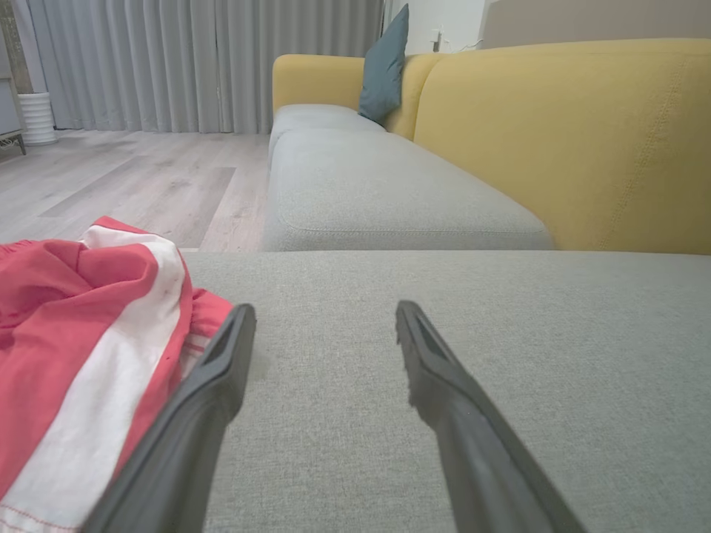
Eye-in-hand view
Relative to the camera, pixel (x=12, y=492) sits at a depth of 13.6 cm.
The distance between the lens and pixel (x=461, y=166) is 119.9 cm.
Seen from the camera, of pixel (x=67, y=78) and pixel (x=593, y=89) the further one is pixel (x=67, y=78).
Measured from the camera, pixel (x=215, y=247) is 127.1 cm away.
